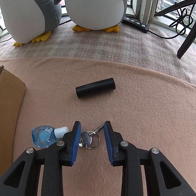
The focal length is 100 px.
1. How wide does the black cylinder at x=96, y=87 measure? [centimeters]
1.6 centimeters.
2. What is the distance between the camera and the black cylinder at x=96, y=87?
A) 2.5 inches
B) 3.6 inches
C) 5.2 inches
C)
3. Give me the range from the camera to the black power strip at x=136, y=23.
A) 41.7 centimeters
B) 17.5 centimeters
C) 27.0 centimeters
B)
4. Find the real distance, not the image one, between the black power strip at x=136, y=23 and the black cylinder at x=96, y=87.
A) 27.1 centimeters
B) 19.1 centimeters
B)
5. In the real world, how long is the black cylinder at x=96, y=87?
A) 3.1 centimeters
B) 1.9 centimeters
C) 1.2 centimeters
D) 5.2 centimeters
D)
